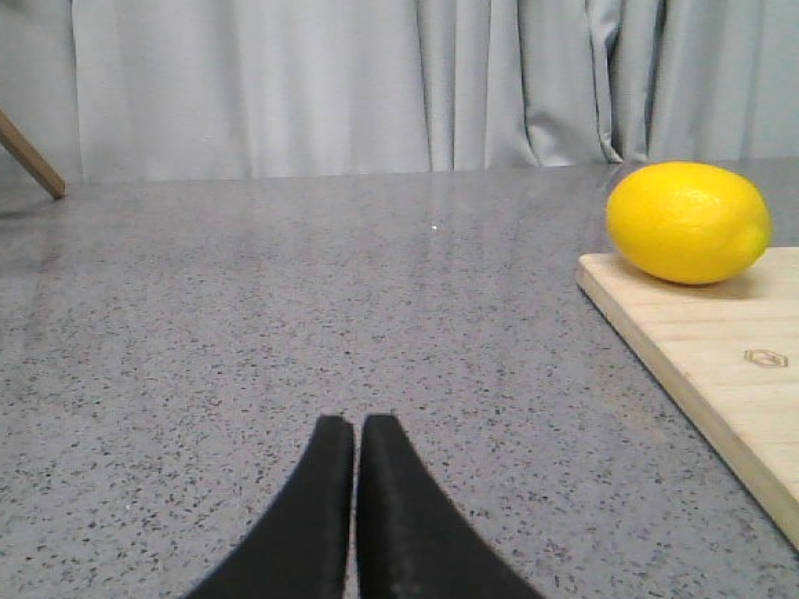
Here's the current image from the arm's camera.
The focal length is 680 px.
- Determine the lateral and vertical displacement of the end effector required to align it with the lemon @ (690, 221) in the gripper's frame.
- 6.7 inches right; 1.0 inches down
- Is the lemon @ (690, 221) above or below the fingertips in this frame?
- Above
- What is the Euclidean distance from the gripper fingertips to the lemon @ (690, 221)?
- Approximately 11.3 inches
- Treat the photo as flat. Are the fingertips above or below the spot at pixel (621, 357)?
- Below
